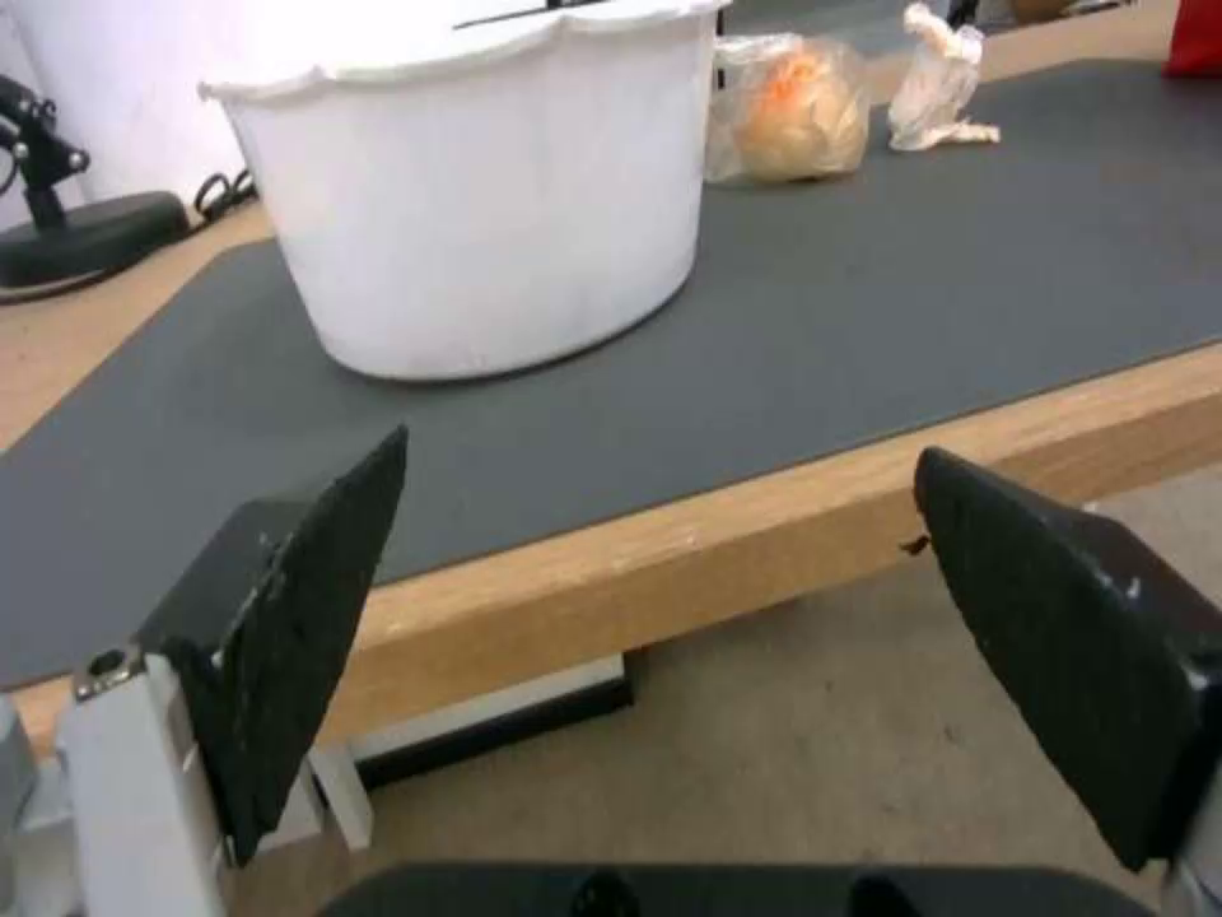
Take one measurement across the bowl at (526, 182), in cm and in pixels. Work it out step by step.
Physical span: about 17.2 cm
Edge pixels: (280, 248), (706, 135)
Span in the image = sqrt((706 - 280)^2 + (248 - 135)^2) = 441 px
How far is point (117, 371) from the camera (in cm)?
30.6
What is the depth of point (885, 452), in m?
0.182
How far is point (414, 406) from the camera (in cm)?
23.5
